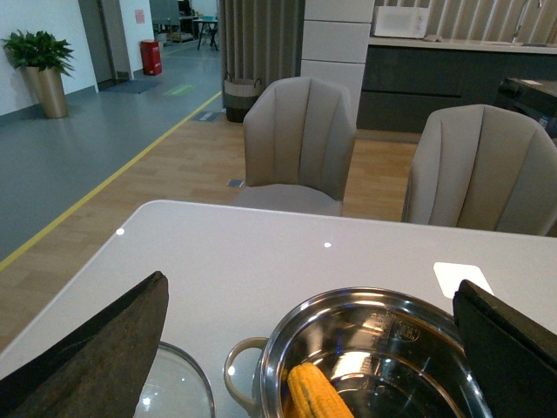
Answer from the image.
1. offset fingertips→the corn @ (316, 398), gripper frame, all three axes
a: right by 0.023 m, down by 0.206 m, forward by 0.094 m b: left by 0.023 m, down by 0.206 m, forward by 0.094 m c: left by 0.023 m, up by 0.206 m, forward by 0.094 m d: right by 0.023 m, up by 0.206 m, forward by 0.094 m
a
2. Say how the jaws should travel, in their own frame, to arrive at the pot @ (387, 348).
a: left by 0.117 m, up by 0.262 m, forward by 0.188 m b: left by 0.117 m, down by 0.262 m, forward by 0.188 m c: right by 0.117 m, down by 0.262 m, forward by 0.188 m d: right by 0.117 m, up by 0.262 m, forward by 0.188 m
c
